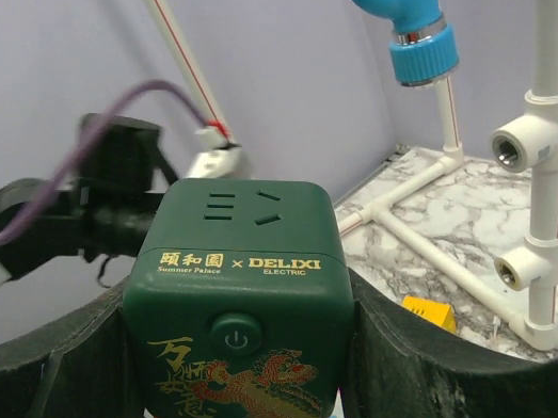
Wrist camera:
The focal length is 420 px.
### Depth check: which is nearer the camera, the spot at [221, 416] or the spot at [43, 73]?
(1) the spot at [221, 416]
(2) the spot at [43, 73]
(1)

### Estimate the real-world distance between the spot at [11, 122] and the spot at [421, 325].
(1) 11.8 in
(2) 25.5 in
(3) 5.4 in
(2)

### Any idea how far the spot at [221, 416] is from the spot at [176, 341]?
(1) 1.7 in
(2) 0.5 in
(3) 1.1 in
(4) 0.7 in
(3)

